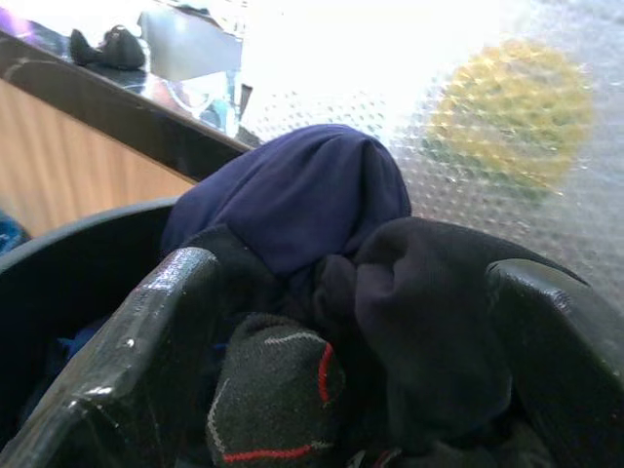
How far away from the viewer does the spot at pixel (526,295) sit?
About 8.2 cm

Length of the straight line joining the black garment at (428,311) and the spot at pixel (444,419)?
About 3.6 cm

The black garment at (428,311) nearer to the lens than the spot at pixel (370,203)? Yes or no?
Yes

